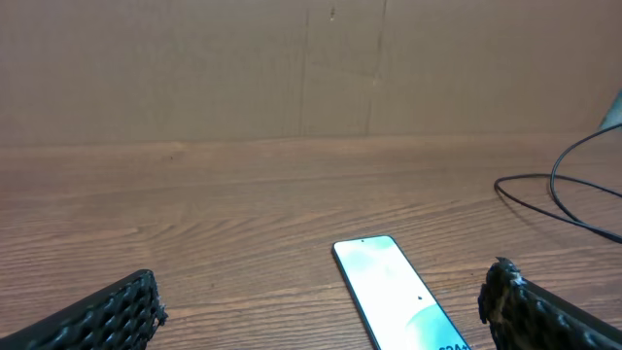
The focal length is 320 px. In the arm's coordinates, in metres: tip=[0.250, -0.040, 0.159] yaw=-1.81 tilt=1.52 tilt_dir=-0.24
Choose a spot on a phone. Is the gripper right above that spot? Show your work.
Phone: pixel (406, 321)
Spot straight below the gripper: below the image
Error right in the image ≈ 0.099 m
Error up in the image ≈ 0.116 m
Image right, in the arm's axes = (cos(yaw), sin(yaw)) = (cos(-1.81), sin(-1.81)) = (-0.237, -0.972)
Image up, in the arm's axes = (-sin(yaw), cos(yaw)) = (0.972, -0.237)
Move = error right · image right + error up · image up = 0.099 · (-0.237, -0.972) + 0.116 · (0.972, -0.237) = (0.089, -0.124) m
New position = tip + move = (0.250, -0.040) + (0.089, -0.124) = (0.339, -0.164) m
Length of the move = √(0.089² + (-0.124)²) = 0.153 m
Lined up (within 0.02 m)? 0.153 ≥ 0.02, so no
